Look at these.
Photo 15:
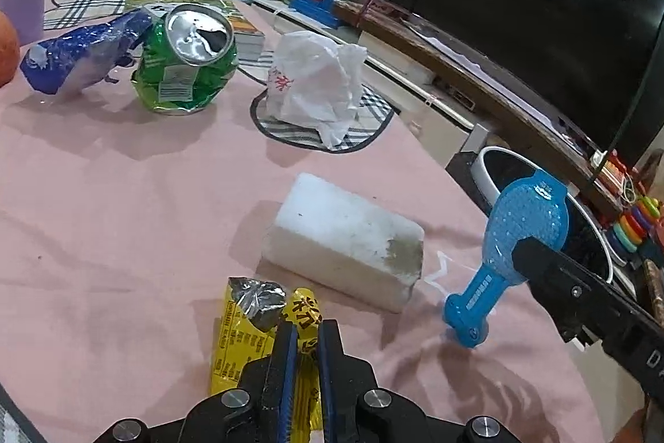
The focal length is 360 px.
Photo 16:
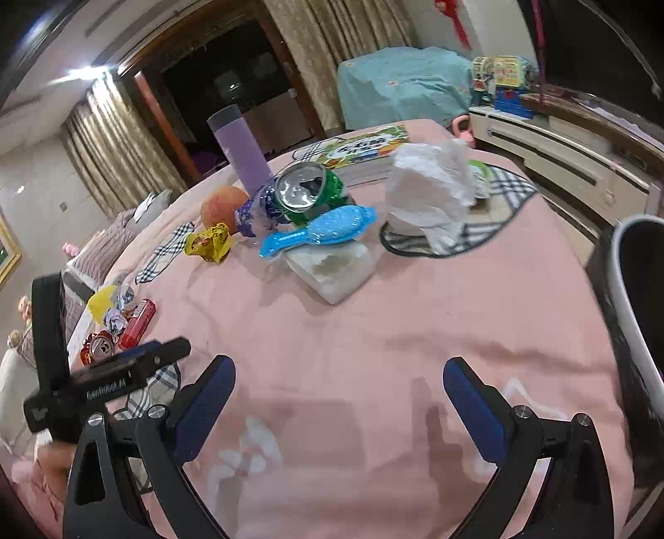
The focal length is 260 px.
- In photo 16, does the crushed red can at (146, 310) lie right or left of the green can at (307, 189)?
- left
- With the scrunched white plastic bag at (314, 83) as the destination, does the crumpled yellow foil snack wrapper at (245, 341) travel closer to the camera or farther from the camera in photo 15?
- farther
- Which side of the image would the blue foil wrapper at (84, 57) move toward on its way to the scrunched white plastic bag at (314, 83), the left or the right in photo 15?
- right
